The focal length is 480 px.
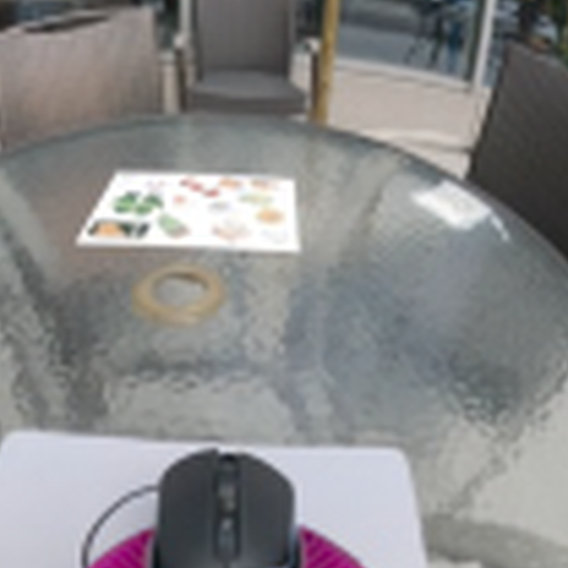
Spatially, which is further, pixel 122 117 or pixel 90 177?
pixel 122 117

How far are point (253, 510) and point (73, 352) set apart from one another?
0.825 feet

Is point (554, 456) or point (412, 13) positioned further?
point (412, 13)

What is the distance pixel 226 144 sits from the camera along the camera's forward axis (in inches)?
25.29

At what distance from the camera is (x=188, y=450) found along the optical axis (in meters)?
0.277

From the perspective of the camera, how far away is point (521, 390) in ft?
1.143

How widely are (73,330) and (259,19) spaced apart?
7.576 ft

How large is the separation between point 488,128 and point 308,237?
0.903 metres

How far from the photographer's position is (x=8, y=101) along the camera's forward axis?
107.9 centimetres

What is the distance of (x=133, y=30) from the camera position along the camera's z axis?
118.4 centimetres

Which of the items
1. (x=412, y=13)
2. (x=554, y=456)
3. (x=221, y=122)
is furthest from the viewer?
(x=412, y=13)

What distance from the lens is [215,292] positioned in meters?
0.396

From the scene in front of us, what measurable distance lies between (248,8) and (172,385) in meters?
2.359

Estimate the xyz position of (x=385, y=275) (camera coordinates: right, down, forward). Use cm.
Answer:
(9.5, -0.9, 44.1)

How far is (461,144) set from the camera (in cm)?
120.1

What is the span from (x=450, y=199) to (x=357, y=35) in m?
2.628

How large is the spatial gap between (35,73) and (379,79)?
2186 mm

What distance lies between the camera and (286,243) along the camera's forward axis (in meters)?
0.464

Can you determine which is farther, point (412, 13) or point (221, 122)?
point (412, 13)

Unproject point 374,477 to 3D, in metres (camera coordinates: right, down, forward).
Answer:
(0.058, 0.117, 0.275)

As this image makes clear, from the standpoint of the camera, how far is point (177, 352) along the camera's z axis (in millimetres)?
341

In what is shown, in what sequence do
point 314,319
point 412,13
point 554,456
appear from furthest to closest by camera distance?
1. point 412,13
2. point 314,319
3. point 554,456

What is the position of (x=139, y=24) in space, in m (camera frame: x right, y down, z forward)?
(-0.382, -0.764, 1.186)
